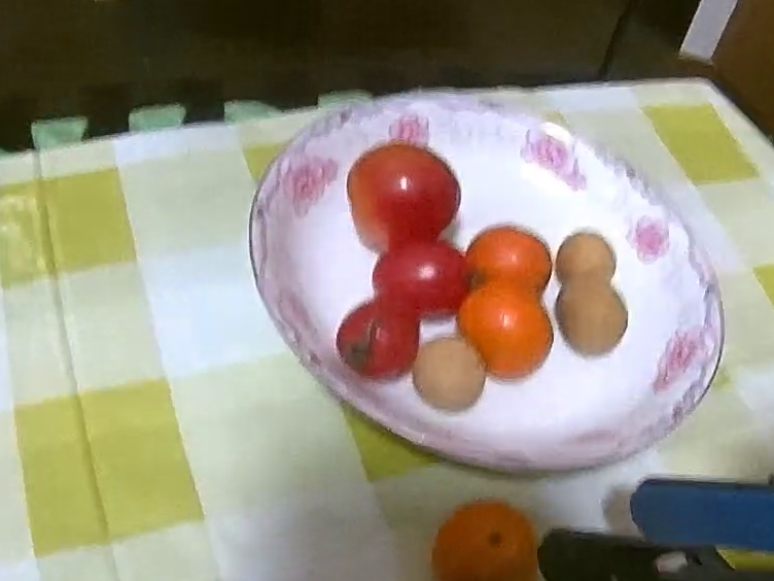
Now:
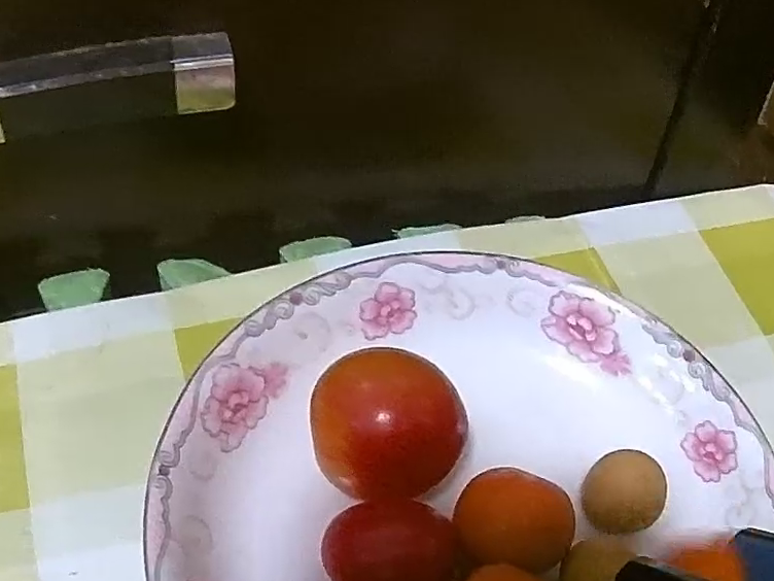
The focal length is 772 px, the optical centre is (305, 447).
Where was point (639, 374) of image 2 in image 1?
[593, 188]
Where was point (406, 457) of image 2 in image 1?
[432, 211]
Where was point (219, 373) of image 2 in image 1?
[294, 159]
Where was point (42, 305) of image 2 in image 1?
[133, 129]
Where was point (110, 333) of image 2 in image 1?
[192, 148]
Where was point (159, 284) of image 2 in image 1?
[226, 119]
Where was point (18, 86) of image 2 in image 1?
out of view
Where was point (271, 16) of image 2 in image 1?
out of view
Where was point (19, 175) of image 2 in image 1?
[128, 25]
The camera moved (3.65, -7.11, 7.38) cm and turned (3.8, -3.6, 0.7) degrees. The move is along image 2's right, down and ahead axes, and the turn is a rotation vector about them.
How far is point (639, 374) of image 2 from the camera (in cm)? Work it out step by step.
Match in image 1: (593, 188)
Lens distortion: too large to triangulate
Depth by eye ≈ 23.3 cm
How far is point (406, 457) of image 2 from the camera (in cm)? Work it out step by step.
Match in image 1: (432, 211)
Lens distortion: too large to triangulate
Depth by eye ≈ 19.7 cm
